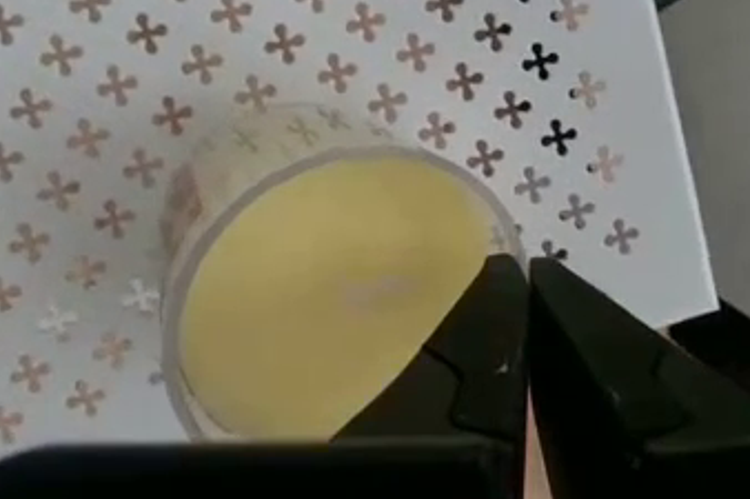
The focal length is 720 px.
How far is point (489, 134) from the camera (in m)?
0.140
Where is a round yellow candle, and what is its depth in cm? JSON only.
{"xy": [336, 271], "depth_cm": 12.0}
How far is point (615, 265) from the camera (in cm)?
14.8
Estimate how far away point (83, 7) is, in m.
0.126
